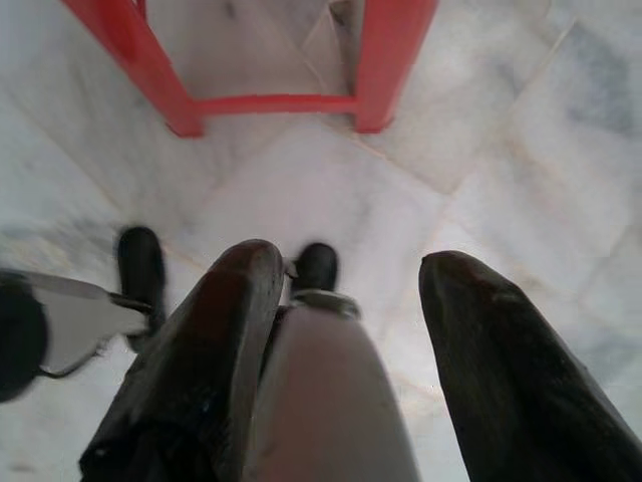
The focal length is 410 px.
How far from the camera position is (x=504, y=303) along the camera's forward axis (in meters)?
0.070

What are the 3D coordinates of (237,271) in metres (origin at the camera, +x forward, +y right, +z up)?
(0.076, -0.015, -0.007)

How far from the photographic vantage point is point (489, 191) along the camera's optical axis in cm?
63.1

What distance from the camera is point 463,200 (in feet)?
2.069

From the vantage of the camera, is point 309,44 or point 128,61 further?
point 309,44

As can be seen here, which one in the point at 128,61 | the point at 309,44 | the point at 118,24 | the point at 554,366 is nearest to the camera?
the point at 554,366

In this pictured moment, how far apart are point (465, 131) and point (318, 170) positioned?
0.236 meters

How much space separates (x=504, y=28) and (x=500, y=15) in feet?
0.066

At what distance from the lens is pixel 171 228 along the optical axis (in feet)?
2.038

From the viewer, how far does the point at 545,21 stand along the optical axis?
2.017 feet

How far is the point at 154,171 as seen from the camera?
0.613 m

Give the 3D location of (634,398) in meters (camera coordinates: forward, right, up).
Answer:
(0.668, 0.526, -0.274)

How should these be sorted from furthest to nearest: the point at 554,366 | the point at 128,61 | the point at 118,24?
1. the point at 128,61
2. the point at 118,24
3. the point at 554,366

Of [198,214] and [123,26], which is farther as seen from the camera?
[198,214]

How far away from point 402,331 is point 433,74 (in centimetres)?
40.2

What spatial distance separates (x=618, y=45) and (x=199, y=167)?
671 millimetres

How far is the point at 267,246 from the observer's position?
0.324 feet

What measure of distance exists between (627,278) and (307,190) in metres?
0.538

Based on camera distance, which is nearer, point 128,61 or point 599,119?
point 128,61

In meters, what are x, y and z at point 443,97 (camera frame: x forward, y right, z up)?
(0.618, 0.192, 0.208)

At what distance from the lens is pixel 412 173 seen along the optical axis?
0.624m

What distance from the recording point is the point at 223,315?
0.065 meters

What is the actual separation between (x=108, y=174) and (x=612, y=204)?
79.0 centimetres
